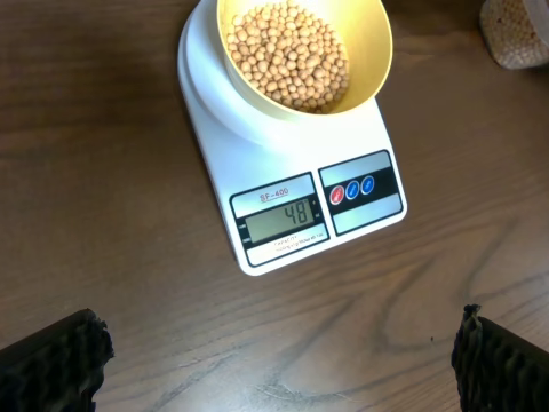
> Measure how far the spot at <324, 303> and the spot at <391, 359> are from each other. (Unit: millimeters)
Close to 77 millimeters.
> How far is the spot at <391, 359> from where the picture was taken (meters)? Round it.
About 0.31 meters.
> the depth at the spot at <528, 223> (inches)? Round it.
Close to 14 inches.
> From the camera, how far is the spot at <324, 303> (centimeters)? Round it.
Looks like 30 centimeters.
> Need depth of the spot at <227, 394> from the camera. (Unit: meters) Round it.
The depth is 0.27 meters.
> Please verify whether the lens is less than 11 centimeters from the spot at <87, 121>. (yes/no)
No
